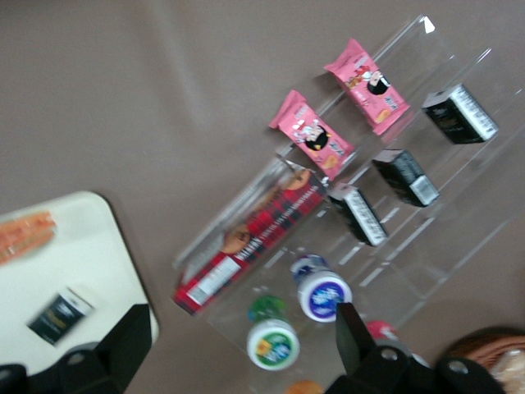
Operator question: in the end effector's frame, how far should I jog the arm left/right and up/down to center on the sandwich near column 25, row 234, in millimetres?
You'd move 338 mm left and 37 mm down.
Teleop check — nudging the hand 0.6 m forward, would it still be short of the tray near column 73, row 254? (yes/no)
no
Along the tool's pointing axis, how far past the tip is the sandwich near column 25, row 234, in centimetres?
29.0 cm more.
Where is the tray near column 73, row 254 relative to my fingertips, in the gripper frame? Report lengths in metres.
The gripper should go 0.290 m left, 0.077 m down and 0.321 m forward.
